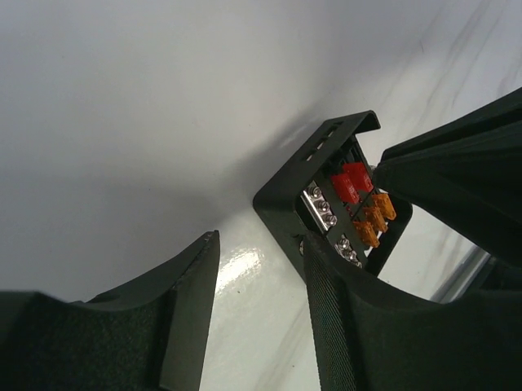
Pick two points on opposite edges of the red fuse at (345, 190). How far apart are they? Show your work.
Actual span: about 1.9 cm
Opposite edges: (337, 175), (352, 203)
Span in pixels = sqrt((352 - 337)^2 + (203 - 175)^2) = 32 px
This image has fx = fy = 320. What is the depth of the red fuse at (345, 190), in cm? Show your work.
Distance from the camera = focal length * actual span / span in pixels = 320 * 1.9 / 32 = 19.0 cm
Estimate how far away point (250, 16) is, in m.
0.173
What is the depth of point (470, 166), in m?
0.130
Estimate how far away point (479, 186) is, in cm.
13.4
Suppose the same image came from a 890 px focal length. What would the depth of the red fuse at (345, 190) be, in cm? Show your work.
Distance from the camera = focal length * actual span / span in pixels = 890 * 1.9 / 32 = 52.8 cm
